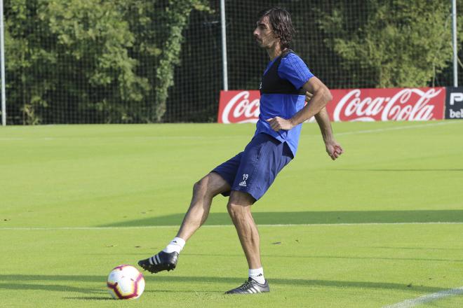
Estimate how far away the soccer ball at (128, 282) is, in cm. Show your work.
Edges: (106, 282), (145, 282)
Actual size ≈ 27.9 cm
Size in pixels = 145 − 106 = 39 px
Focal length ≈ 1970 px
Distance from the camera = focal length × actual size / size in pixels = 1970 × 27.9 / 39 = 1409.3 cm
